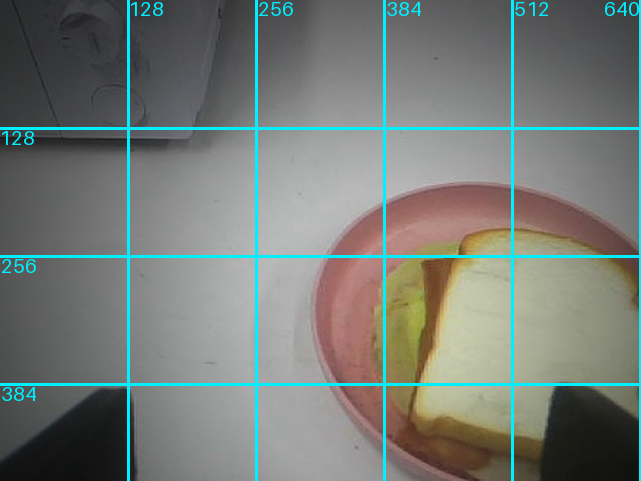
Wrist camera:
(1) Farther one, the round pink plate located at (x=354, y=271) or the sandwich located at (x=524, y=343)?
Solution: The round pink plate.
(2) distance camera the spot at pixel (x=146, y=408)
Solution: About 39.3 centimeters.
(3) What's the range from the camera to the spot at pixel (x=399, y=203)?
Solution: About 45.4 centimeters.
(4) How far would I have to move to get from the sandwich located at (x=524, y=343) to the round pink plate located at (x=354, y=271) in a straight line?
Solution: About 12.0 centimeters.
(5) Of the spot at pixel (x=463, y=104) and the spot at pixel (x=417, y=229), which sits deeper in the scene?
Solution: The spot at pixel (x=463, y=104).
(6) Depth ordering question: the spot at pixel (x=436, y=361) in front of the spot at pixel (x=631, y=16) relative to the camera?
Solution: Yes.
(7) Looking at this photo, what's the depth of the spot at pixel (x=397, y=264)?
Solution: About 44.2 centimeters.
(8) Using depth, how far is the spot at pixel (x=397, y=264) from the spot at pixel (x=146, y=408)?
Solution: About 17.0 centimeters.
